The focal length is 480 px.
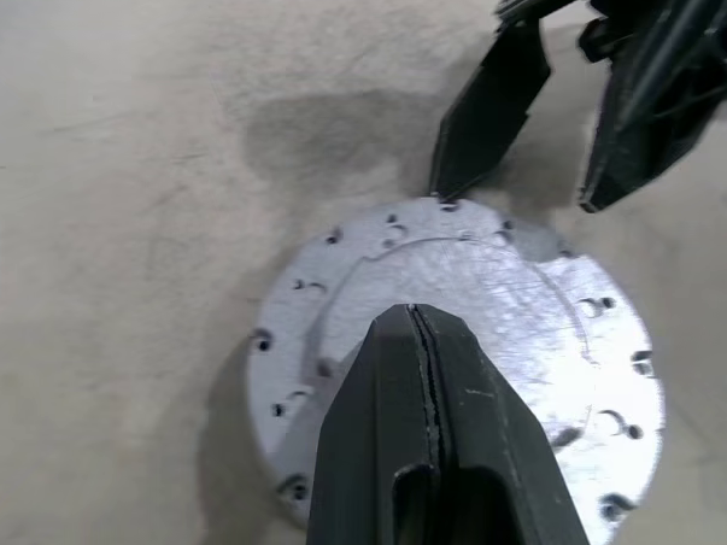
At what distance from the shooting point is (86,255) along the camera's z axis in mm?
160

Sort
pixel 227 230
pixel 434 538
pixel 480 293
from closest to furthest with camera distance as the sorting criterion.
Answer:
1. pixel 434 538
2. pixel 480 293
3. pixel 227 230

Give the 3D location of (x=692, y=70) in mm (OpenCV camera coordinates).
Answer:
(75, -46, 107)

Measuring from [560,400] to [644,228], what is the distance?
96 mm

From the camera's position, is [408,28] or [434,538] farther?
[408,28]

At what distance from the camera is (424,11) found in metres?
0.23

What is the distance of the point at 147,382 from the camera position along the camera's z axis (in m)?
0.14

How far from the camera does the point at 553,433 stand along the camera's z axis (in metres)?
0.10

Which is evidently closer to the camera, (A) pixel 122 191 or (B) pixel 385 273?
(B) pixel 385 273

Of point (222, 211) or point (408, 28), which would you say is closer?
point (222, 211)

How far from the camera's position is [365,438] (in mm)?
61

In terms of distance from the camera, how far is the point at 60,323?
14.7 centimetres

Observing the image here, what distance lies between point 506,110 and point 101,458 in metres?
0.17

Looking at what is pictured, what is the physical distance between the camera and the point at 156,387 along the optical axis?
0.14 m

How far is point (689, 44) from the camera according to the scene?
4.16 inches

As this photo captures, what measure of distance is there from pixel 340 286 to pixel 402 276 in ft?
0.05

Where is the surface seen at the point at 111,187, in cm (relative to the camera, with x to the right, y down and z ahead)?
(-9.4, -3.2, 17.4)

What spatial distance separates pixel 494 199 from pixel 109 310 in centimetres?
13.8

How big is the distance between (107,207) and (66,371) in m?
0.06

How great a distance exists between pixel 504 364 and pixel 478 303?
17 mm

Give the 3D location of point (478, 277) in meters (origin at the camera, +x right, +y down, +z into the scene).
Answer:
(0.029, 0.001, 0.122)

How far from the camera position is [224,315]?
0.15m

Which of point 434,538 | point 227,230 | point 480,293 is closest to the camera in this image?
point 434,538
